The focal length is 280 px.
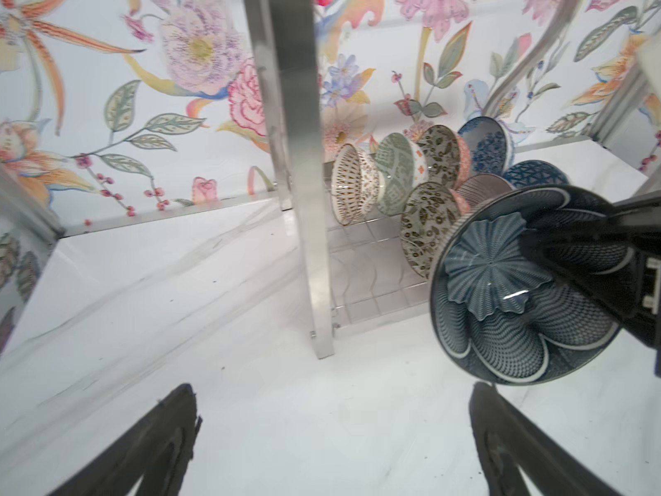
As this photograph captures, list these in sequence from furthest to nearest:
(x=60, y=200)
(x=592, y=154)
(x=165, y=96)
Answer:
1. (x=592, y=154)
2. (x=60, y=200)
3. (x=165, y=96)

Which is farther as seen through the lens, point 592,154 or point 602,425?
point 592,154

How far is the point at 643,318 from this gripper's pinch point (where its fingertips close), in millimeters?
163

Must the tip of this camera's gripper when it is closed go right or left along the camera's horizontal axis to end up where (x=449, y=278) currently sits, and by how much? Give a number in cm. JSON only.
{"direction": "right", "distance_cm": 8.0}

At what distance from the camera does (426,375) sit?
33.6 centimetres

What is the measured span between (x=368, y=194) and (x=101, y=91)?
40.8 centimetres

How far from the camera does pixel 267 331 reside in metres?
0.376

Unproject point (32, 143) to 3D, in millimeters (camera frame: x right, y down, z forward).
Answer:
(-451, -148, 423)

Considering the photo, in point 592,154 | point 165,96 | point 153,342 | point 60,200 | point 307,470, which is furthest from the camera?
point 592,154

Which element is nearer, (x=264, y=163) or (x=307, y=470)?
(x=307, y=470)

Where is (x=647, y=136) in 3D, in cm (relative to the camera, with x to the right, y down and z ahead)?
(69.2, -22.8, 59.0)

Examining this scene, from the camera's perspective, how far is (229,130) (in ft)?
1.584

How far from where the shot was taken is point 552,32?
35.1 cm

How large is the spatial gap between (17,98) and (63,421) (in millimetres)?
400

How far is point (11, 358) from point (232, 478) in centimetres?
33.0

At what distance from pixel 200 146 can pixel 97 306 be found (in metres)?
0.279

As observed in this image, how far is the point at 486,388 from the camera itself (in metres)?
0.088

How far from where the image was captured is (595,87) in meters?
0.592

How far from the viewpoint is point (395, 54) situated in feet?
1.524

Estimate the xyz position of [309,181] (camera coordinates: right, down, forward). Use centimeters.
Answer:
(-1.2, -3.7, 16.5)

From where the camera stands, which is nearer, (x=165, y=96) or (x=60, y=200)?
(x=165, y=96)

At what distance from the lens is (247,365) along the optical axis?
1.149ft

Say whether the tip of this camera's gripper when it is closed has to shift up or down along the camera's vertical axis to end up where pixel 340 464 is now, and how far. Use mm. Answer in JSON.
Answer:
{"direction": "down", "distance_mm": 157}

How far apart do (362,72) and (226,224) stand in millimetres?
342

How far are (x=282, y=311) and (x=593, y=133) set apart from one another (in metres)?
0.838

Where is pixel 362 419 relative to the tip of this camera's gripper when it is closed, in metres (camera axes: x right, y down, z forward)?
(0.035, 0.128, 0.216)

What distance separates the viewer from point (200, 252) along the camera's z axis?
461 mm
